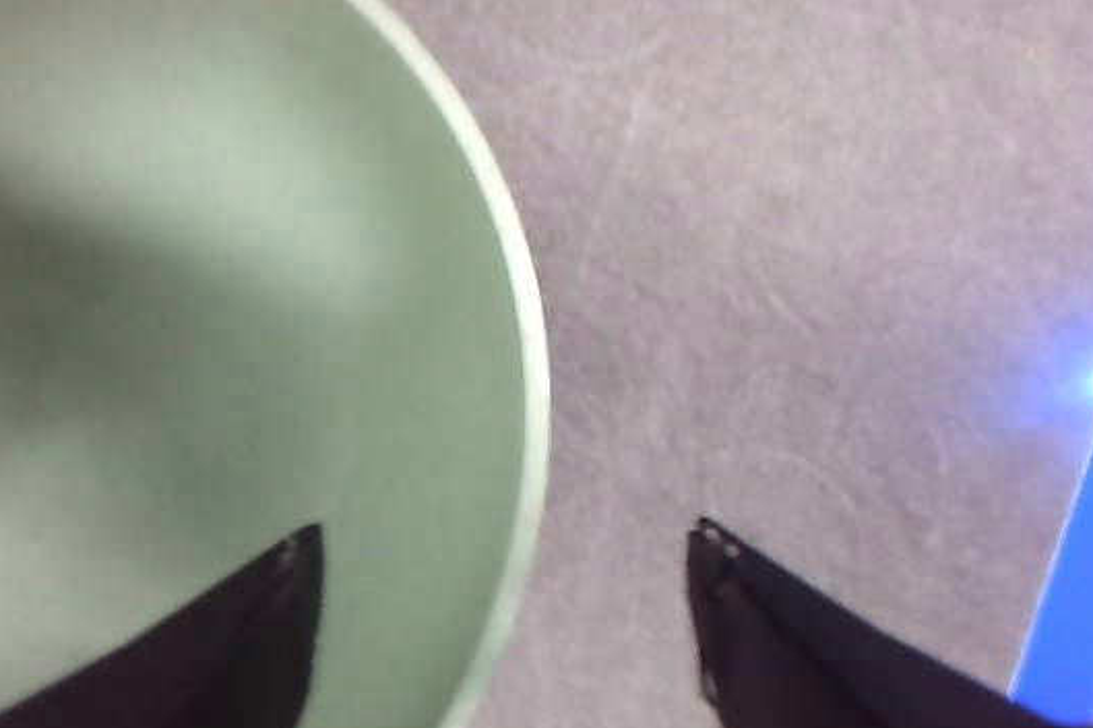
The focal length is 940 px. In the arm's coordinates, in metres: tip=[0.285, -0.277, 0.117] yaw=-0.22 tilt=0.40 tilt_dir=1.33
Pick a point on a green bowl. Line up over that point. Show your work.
Green bowl: at (186, 290)
Going straight down, the gripper lands at: (506, 538)
Error right in the image ≈ -0.074 m
Error up in the image ≈ 0.048 m
Image right, in the arm's axes = (cos(yaw), sin(yaw)) = (cos(-0.22), sin(-0.22)) = (0.976, -0.218)
Image up, in the arm's axes = (-sin(yaw), cos(yaw)) = (0.218, 0.976)
Move = error right × image right + error up × image up = -0.074 × (0.976, -0.218) + 0.048 × (0.218, 0.976) = (-0.062, 0.063) m
Goal = tip + move = (0.285, -0.277) + (-0.062, 0.063) = (0.223, -0.214) m
Length of the move = √((-0.062)² + 0.063²) = 0.088 m
Lined up already (within 0.02 m)? 0.088 ≥ 0.02, so no
